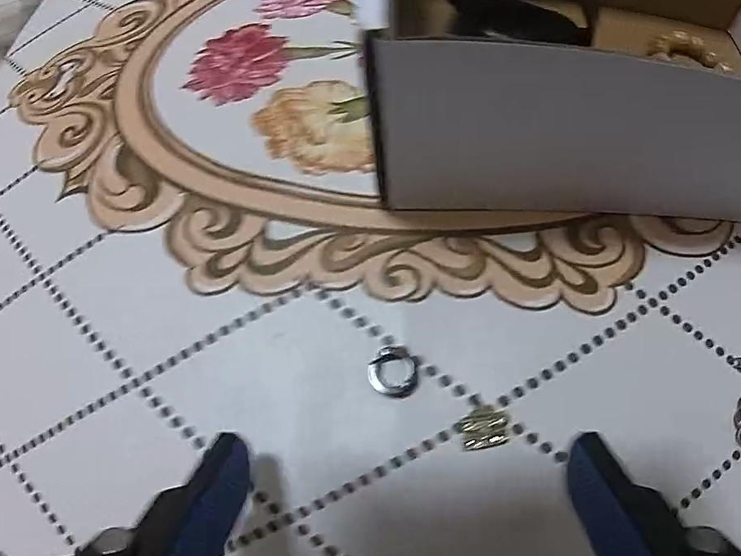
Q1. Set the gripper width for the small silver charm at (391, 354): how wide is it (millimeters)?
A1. I'd say 14 mm.

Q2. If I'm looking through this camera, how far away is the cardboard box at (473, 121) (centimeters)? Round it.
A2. Around 11 cm.

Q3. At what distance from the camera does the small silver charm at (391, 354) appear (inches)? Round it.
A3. About 6 in.

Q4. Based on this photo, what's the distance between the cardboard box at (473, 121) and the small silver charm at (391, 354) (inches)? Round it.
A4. About 3 in.

